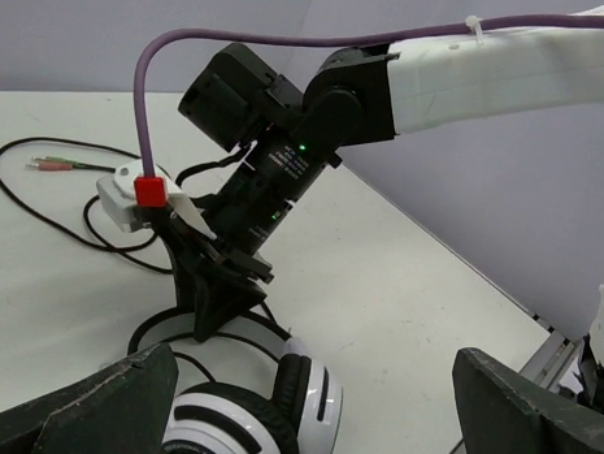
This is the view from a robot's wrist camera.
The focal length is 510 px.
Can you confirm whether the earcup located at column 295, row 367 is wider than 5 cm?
no

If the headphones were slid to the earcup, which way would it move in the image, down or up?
up

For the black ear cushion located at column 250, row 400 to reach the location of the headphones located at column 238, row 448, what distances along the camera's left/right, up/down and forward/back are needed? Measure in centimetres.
0.4 left, 2.6 down, 2.0 back

